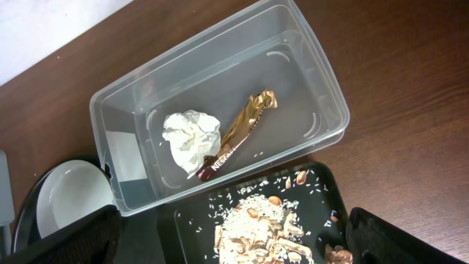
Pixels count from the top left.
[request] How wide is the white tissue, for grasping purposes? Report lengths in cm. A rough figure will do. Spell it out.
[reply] eight centimetres
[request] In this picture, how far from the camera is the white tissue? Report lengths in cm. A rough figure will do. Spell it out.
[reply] thirty-six centimetres
